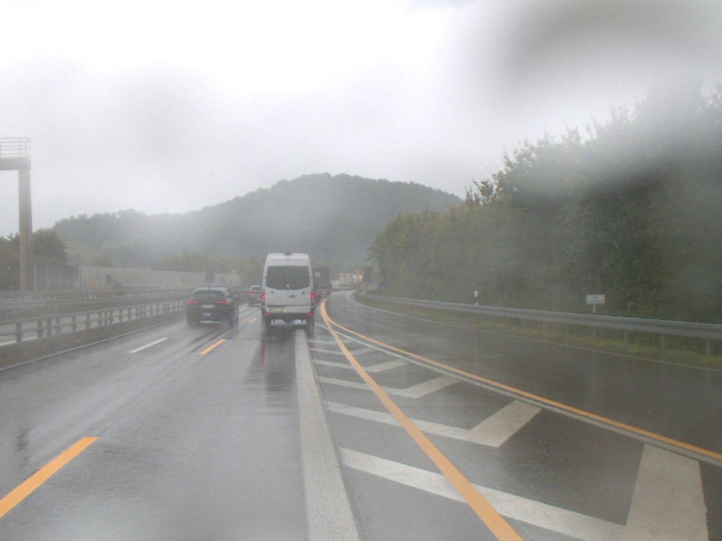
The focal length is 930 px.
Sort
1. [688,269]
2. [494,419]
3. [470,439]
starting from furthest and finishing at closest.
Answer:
[688,269] → [494,419] → [470,439]

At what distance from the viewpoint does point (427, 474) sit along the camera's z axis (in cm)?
768

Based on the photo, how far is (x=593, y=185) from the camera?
31877 millimetres

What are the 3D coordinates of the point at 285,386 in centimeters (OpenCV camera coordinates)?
(-268, 395, 3304)

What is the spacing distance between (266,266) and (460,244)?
1043 inches

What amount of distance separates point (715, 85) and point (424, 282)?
46.8 m

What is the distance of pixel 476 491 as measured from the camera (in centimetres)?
706

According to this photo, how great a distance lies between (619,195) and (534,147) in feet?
31.6

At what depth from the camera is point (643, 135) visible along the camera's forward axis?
102ft

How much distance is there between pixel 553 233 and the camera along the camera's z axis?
4012cm

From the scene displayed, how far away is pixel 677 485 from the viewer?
293 inches

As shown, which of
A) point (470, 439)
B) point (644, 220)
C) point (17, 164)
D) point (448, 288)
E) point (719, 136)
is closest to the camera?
point (470, 439)

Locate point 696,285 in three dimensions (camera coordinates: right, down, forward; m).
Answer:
(9.55, 0.41, 27.18)

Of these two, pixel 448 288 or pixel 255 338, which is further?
pixel 448 288

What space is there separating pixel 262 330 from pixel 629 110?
14.7m

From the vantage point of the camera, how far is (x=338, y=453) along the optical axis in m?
8.61

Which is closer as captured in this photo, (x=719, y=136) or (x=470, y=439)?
(x=470, y=439)

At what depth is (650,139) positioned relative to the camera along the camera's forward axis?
103 ft

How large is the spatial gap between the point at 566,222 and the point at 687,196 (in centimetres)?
937

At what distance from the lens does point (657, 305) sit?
102 feet

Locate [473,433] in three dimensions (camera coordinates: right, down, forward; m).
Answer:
(1.18, 1.64, 9.92)

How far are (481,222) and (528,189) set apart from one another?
1043 centimetres

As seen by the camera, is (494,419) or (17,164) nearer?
(494,419)
